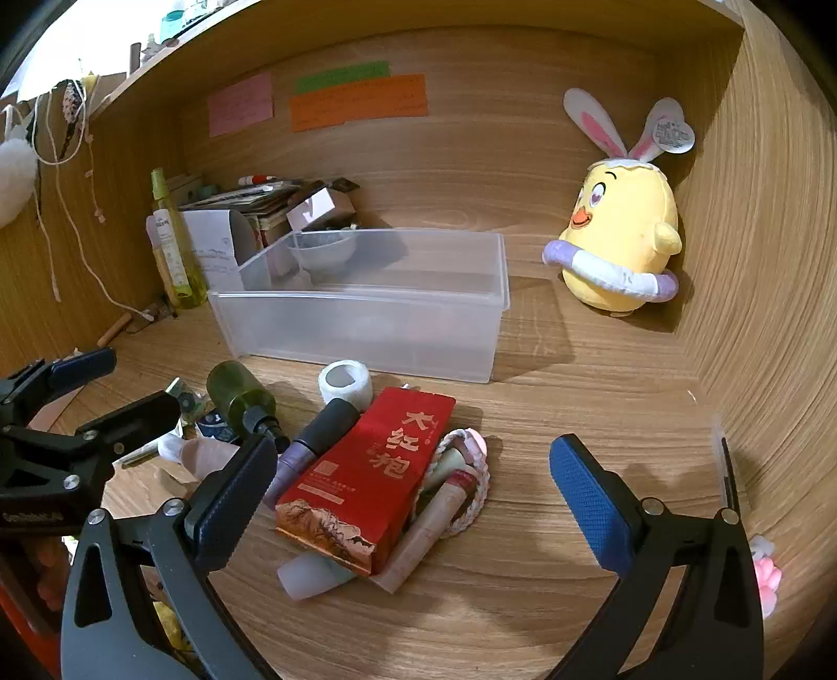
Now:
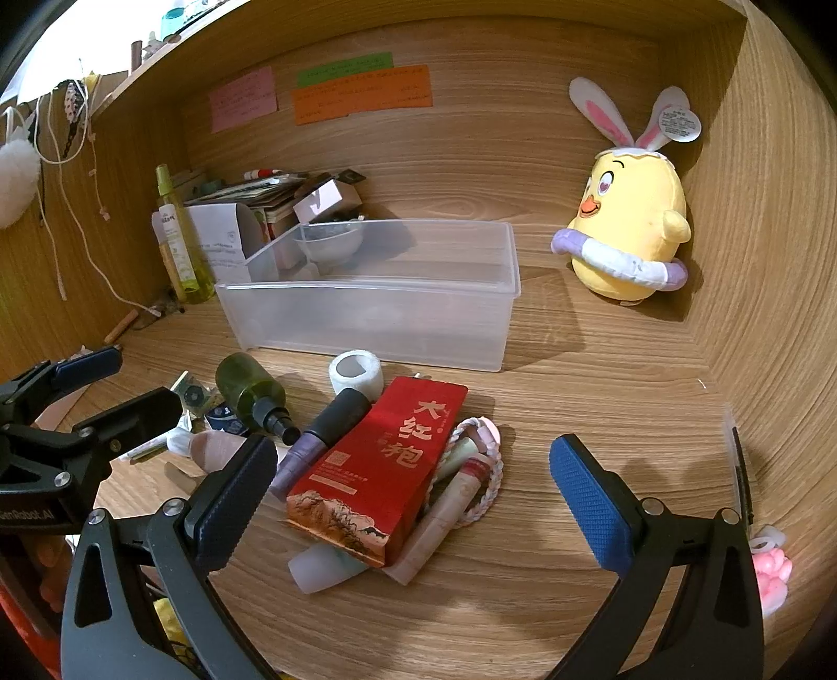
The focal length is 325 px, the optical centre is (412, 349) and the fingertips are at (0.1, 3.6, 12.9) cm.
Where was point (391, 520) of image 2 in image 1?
[378, 529]
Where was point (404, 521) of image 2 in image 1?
[390, 531]
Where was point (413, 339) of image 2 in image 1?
[403, 350]
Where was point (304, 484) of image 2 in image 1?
[293, 493]
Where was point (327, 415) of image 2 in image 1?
[317, 424]
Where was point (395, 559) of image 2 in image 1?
[381, 568]
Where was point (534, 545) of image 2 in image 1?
[521, 556]
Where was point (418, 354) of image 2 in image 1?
[408, 364]
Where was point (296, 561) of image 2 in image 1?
[285, 569]
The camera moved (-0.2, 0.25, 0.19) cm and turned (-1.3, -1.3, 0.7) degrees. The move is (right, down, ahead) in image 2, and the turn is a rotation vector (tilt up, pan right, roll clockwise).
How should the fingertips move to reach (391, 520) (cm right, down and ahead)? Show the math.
Match in image 1: (378, 529)
Lens distortion: too large to triangulate
Depth by eye ≈ 11.9 cm
Right of the camera ≈ -0.8 cm
Down from the camera ≈ 7.0 cm
From the fingertips = (right, down, depth) - fingertips = (-0.8, 7.0, 11.9) - (0.1, 3.6, 12.9) = (-0.9, 3.4, -1.0) cm
If I closed now, would that point be between the fingertips? no
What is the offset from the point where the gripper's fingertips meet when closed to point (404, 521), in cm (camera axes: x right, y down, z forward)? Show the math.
Match in image 1: (390, 531)
Lens distortion: too large to triangulate
Depth by eye ≈ 12.7 cm
Right of the camera ≈ -0.4 cm
Down from the camera ≈ 7.5 cm
From the fingertips = (right, down, depth) - fingertips = (-0.4, 7.5, 12.7) - (0.1, 3.6, 12.9) = (-0.5, 3.9, -0.2) cm
If I closed now, would that point be between the fingertips? no
